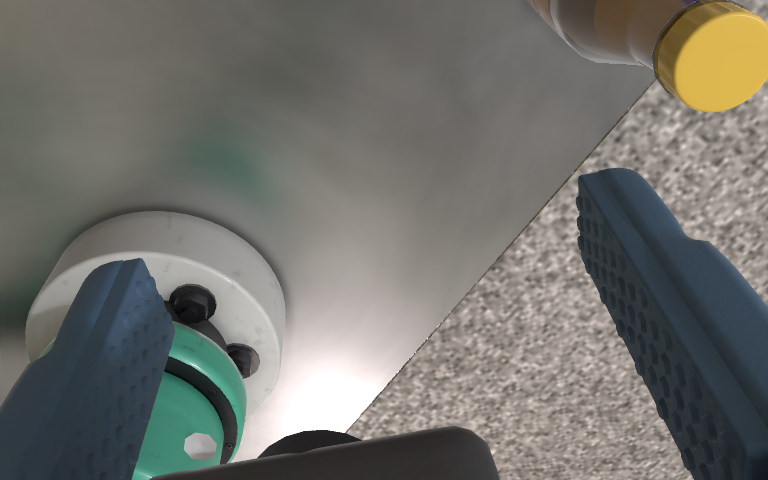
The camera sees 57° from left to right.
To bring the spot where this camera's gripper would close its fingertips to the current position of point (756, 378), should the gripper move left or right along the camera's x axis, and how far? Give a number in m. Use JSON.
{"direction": "right", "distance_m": 0.044}

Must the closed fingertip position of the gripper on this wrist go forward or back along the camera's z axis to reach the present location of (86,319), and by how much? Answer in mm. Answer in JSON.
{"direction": "back", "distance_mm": 17}

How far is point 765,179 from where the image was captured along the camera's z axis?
1439mm

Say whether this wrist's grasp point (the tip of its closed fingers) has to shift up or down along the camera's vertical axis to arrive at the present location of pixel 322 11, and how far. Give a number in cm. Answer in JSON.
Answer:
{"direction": "up", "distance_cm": 11.8}

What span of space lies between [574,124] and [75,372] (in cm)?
34.1

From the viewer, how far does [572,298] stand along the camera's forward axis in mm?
1574

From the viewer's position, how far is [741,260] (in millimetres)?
1544

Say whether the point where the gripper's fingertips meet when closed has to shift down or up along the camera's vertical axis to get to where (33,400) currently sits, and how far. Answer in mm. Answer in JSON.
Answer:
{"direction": "down", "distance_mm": 19}

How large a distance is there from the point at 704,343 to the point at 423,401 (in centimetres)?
167.8

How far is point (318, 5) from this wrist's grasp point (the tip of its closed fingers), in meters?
0.257

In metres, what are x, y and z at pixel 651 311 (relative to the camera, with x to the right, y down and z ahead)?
(0.035, 0.009, 0.093)

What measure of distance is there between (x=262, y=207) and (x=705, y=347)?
34.8cm

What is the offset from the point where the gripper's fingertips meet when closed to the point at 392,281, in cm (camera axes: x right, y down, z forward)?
(0.9, 2.3, 31.7)

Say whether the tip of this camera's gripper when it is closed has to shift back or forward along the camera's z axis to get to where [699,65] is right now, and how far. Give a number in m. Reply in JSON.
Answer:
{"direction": "forward", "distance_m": 0.074}

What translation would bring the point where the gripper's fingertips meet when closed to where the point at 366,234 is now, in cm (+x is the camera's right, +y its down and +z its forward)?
(-0.7, -0.6, 29.7)

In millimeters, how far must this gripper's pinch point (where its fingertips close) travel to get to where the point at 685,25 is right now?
134

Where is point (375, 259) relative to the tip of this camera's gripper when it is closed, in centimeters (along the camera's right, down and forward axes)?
(-0.2, 0.9, 30.7)

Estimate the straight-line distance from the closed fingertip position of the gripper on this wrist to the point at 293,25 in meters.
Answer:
0.259

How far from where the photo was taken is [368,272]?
44.0cm

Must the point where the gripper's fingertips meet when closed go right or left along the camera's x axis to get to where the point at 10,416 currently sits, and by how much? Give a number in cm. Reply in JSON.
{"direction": "left", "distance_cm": 4.7}
